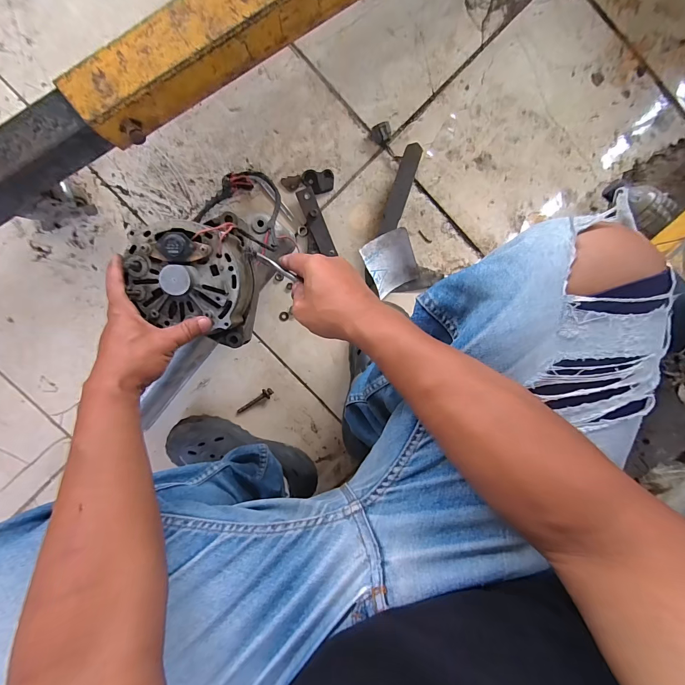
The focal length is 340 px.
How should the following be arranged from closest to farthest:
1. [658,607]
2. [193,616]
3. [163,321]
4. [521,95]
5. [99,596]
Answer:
[658,607] → [99,596] → [193,616] → [163,321] → [521,95]

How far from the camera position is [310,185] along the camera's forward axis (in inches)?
23.45

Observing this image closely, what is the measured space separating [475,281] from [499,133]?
461 millimetres

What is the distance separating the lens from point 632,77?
1.855ft

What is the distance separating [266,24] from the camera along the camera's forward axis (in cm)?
43.3

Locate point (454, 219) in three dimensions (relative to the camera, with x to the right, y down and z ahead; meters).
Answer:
(0.204, -0.224, 0.612)

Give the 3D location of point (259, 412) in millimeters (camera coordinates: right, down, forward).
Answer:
(-161, 137, 654)

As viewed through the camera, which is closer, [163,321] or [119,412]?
[119,412]

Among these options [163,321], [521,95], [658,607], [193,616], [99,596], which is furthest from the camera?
[521,95]

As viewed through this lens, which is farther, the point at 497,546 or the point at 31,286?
the point at 31,286

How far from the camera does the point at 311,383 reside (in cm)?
64.8

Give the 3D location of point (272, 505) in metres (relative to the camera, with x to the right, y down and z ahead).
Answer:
(-0.079, 0.184, 0.379)

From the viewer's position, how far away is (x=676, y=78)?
0.562 metres

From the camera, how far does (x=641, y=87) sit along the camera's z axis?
0.569 meters

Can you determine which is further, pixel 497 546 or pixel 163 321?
pixel 163 321

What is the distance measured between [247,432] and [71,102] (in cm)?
55.2

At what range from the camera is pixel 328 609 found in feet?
0.989

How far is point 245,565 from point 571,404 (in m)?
0.312

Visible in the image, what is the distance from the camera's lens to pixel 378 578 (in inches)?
11.45

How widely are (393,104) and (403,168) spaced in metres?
0.133

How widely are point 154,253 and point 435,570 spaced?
0.430 metres

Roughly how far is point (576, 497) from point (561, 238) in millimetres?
179

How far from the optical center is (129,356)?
0.332m
